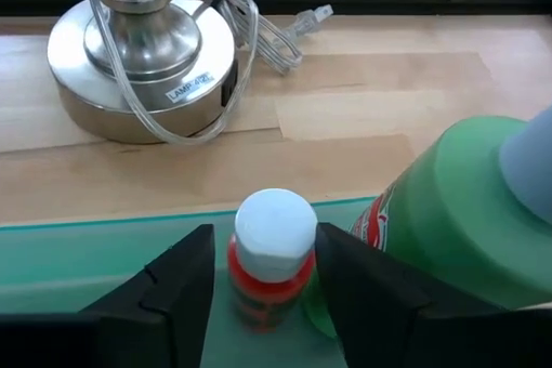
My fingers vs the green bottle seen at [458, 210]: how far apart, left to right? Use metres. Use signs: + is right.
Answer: 0.042
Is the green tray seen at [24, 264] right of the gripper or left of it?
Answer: left
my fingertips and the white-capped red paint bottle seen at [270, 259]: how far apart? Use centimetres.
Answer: 0.6
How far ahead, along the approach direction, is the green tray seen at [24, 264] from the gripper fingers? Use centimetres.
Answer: 7.0
